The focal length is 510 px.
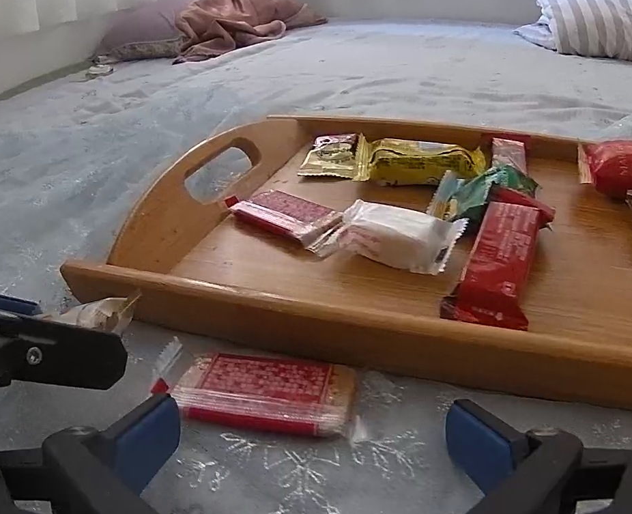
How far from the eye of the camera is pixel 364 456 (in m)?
0.154

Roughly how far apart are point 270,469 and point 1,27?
3.977ft

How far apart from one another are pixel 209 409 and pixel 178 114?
321 millimetres

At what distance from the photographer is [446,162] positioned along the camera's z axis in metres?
0.304

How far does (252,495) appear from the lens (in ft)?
0.467

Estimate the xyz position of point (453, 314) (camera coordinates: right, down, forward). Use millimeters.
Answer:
(54, 22, 196)

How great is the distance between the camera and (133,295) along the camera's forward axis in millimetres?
217

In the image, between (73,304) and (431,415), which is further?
(73,304)

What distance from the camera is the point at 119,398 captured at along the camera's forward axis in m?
0.184

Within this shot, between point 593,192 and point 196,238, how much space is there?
0.252 m

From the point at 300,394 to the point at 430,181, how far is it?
0.601 ft

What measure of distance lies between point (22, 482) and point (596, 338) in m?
0.202

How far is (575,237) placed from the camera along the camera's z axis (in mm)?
253

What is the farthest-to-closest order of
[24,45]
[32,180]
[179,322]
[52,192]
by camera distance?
[24,45]
[32,180]
[52,192]
[179,322]

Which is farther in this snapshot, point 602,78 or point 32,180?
point 602,78

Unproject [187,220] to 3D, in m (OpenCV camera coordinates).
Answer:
(-0.072, -0.021, 0.278)

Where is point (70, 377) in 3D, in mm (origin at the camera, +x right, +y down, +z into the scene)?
(-70, 34, 131)

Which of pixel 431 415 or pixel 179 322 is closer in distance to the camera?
pixel 431 415

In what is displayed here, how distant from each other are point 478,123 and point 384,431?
14.93 inches

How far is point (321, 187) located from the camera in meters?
0.331

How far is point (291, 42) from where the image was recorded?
1.129m

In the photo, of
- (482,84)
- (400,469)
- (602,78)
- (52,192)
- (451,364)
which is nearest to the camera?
(400,469)

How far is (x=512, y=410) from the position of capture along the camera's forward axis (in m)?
0.164
